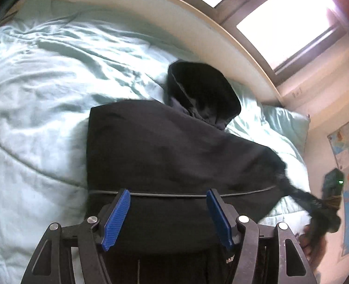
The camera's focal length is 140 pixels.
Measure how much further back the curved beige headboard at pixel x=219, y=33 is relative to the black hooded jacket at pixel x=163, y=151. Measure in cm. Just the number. 30.5
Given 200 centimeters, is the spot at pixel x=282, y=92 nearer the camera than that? Yes
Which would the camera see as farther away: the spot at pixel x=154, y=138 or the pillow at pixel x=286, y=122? pillow at pixel x=286, y=122
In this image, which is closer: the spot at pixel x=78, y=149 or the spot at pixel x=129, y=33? spot at pixel x=78, y=149
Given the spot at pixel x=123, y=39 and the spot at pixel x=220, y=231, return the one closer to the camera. spot at pixel x=220, y=231
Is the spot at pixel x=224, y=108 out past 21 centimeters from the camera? Yes
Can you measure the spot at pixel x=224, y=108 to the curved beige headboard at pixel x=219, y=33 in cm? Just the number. 38.6
